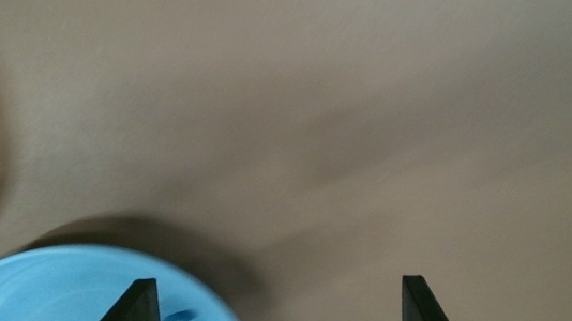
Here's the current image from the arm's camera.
Query: What planar move lines the claw up with the round matte blue plate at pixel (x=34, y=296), no forward motion?
Result: Left 5.9 inches, then down 1.8 inches.
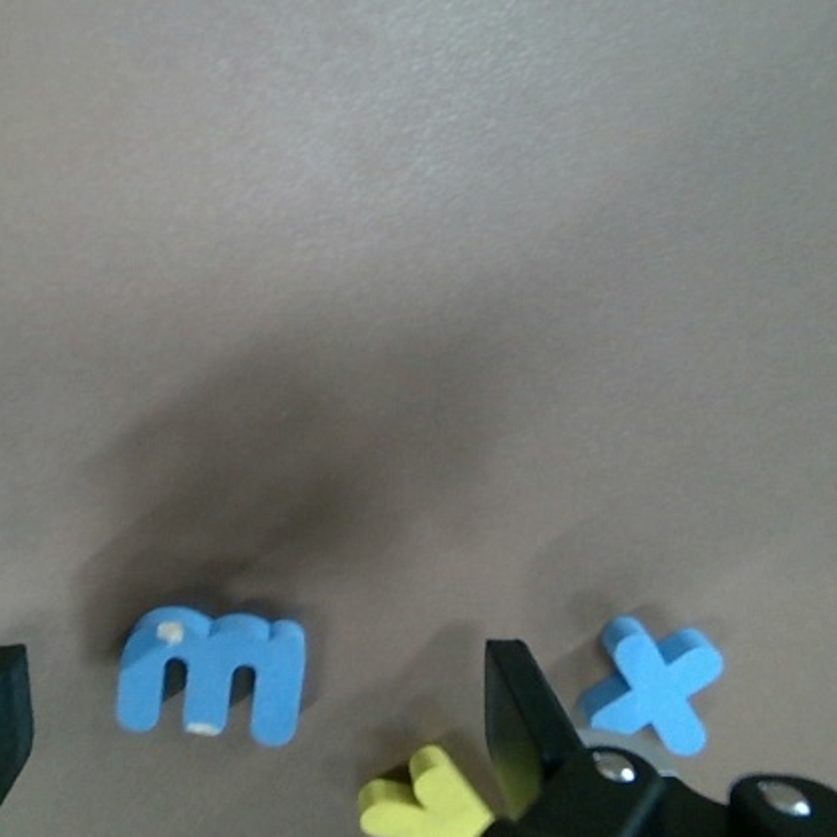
Query: What planar move lines the claw up with the blue m-shaped letter, no forward motion?
Result: Left 0.3 inches, then up 0.3 inches.
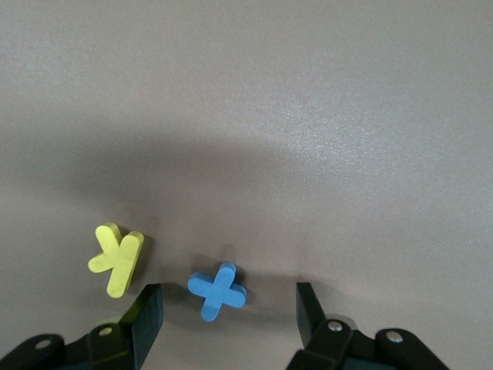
Query: What planar move lines the claw up with the blue foam cross, no forward motion?
Result: Left 0.2 inches, then up 0.4 inches.
